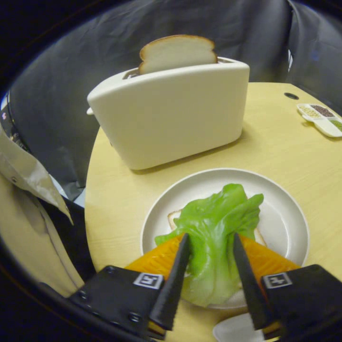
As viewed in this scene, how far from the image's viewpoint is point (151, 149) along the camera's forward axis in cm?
22.4

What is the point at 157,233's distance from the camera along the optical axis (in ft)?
0.595

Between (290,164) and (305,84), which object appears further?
(305,84)

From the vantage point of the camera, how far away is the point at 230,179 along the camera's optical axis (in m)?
0.193

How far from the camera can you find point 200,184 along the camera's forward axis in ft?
0.656

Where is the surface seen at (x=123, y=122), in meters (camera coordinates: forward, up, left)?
(0.175, 0.065, 0.061)

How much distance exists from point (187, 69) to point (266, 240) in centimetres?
24.3

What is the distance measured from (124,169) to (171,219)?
6.01 inches

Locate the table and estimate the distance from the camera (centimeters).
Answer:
(326, 171), 17.3 centimeters

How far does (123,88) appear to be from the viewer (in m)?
0.136

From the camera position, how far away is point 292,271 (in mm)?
46

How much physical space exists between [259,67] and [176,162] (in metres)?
0.708

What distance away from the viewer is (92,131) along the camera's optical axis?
0.778 metres

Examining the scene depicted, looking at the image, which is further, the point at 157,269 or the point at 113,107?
the point at 113,107

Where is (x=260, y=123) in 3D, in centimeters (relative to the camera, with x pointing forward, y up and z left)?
(28.2, 12.2, -18.6)

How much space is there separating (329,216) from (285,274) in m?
0.197

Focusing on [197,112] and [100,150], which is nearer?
[197,112]

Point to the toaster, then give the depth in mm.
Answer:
(170, 111), 175 mm

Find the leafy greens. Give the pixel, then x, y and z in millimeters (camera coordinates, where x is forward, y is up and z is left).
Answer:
(213,223), at (130, -55, -36)

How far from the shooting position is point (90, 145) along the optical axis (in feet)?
2.813

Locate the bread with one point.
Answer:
(174, 215)

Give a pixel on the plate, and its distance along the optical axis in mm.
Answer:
(289, 223), 141 mm
